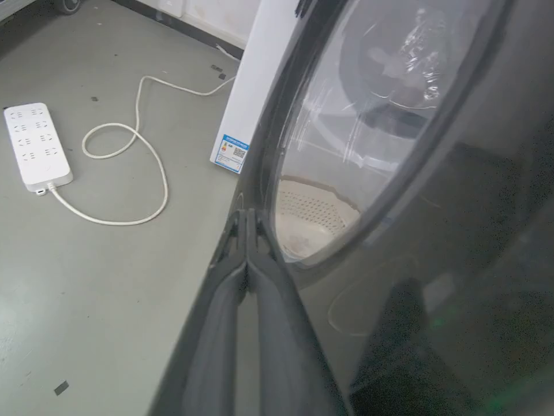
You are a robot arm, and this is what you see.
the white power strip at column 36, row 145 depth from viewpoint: 23 inches
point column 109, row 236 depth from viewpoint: 23 inches
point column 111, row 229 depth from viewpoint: 23 inches
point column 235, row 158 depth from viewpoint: 27 inches
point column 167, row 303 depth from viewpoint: 22 inches
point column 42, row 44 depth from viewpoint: 30 inches
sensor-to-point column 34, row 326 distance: 18 inches
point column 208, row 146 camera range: 31 inches
